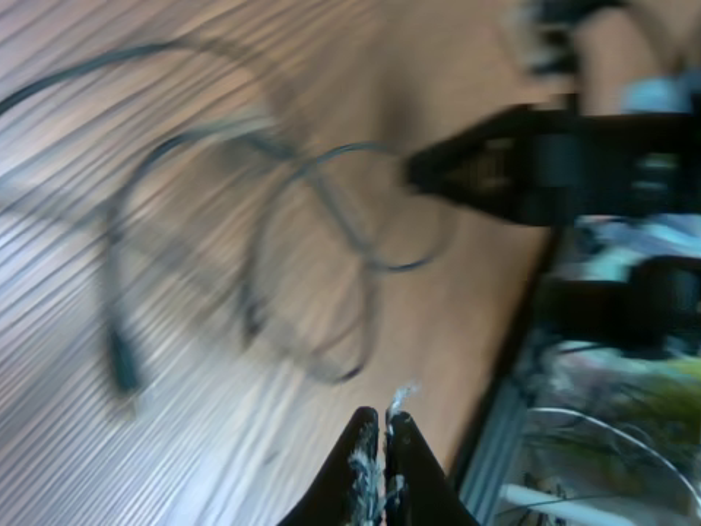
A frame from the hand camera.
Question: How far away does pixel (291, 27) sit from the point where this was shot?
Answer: around 29.8 cm

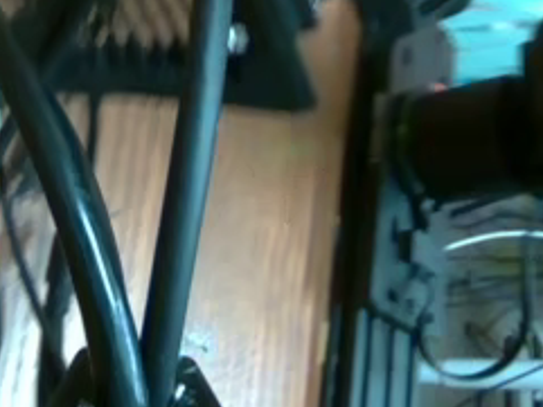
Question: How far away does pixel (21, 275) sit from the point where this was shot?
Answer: around 25.8 cm

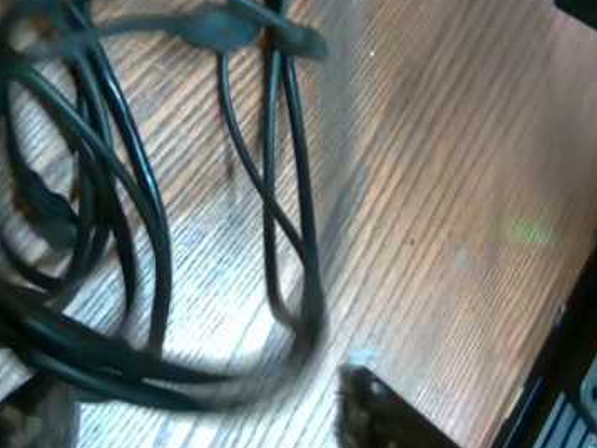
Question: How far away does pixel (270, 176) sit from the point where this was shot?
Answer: around 20.6 cm

